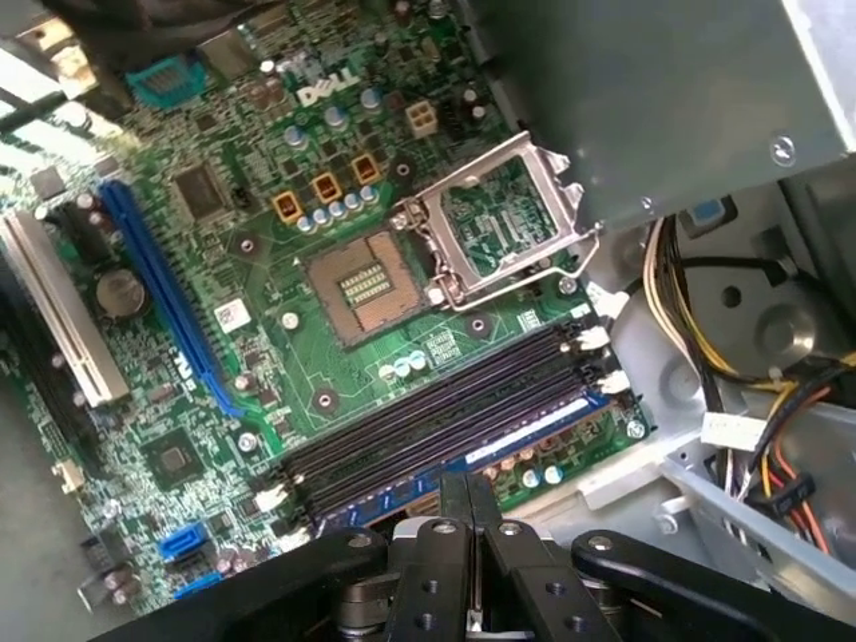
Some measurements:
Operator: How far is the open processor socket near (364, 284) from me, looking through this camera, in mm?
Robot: 229 mm
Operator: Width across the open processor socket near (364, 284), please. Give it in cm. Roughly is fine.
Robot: 4 cm
